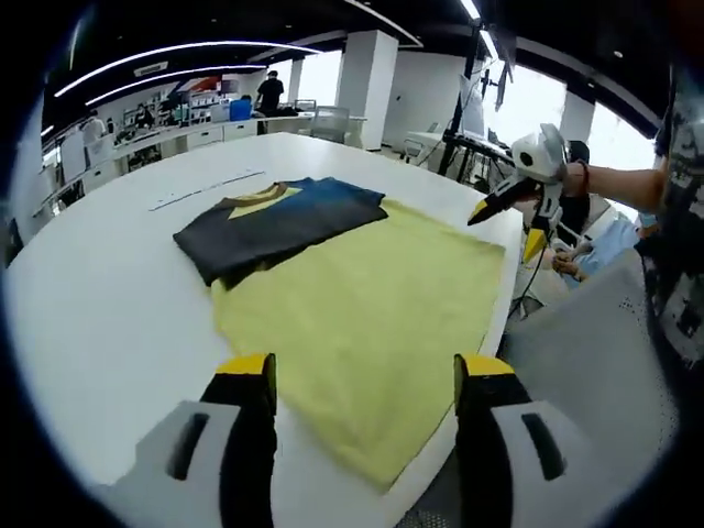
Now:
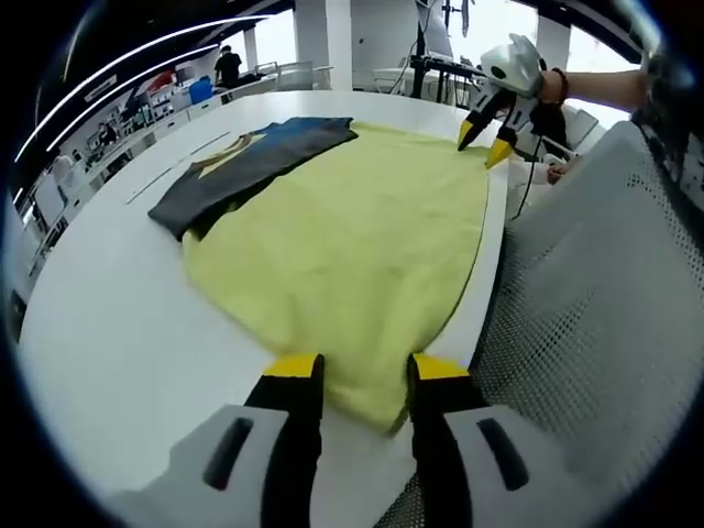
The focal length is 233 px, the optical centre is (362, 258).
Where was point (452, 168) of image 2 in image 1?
[470, 268]
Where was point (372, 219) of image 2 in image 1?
[394, 312]
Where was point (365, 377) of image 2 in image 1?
[373, 448]
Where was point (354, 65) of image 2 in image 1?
[387, 121]
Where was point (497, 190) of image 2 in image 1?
[506, 290]
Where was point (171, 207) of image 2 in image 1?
[200, 243]
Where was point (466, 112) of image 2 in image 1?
[486, 195]
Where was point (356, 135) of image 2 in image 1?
[387, 215]
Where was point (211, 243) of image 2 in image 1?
[240, 298]
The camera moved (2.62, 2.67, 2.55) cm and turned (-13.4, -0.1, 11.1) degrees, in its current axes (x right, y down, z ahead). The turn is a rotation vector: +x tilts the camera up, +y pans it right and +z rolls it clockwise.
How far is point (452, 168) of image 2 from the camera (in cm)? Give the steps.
Same point in image 1: (470, 268)
Lens distortion: too large to triangulate
Depth by eye ≈ 25.7 cm
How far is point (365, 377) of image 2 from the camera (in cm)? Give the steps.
Same point in image 1: (373, 448)
Lens distortion: too large to triangulate
Depth by eye ≈ 11.2 cm
